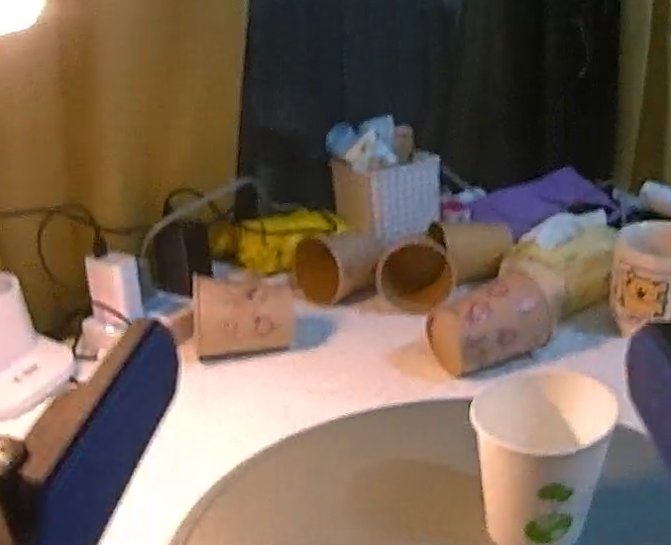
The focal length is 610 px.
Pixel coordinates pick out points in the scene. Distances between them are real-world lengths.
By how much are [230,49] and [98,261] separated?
0.24 metres

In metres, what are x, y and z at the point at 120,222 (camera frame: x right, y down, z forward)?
(-0.200, -0.041, 0.540)

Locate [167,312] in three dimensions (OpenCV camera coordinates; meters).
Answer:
(-0.153, 0.040, 0.542)

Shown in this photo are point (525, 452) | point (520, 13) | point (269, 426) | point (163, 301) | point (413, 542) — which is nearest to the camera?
point (525, 452)

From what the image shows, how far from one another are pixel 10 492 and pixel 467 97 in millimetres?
1259

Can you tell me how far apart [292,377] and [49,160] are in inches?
11.33

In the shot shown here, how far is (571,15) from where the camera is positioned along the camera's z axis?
1112 millimetres

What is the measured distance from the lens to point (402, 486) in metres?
0.35

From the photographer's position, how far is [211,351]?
502mm

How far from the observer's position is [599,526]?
29.6cm

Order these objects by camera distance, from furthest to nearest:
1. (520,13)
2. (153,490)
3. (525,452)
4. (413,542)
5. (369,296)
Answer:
(520,13) → (369,296) → (153,490) → (413,542) → (525,452)

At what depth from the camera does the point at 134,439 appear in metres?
0.10

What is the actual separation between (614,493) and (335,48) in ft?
2.59

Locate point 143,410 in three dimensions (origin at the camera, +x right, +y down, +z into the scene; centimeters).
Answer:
(-3.6, 2.7, 10.9)

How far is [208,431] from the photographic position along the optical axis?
1.371 ft

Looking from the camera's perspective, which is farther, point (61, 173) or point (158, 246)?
point (158, 246)

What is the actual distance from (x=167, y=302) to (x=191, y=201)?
0.10m

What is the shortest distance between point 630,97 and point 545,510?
3.563 feet

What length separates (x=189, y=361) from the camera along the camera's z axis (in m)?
0.51

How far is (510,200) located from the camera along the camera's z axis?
0.74 metres

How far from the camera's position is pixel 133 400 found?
0.10m

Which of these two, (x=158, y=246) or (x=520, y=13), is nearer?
(x=158, y=246)

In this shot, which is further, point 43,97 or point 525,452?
point 43,97
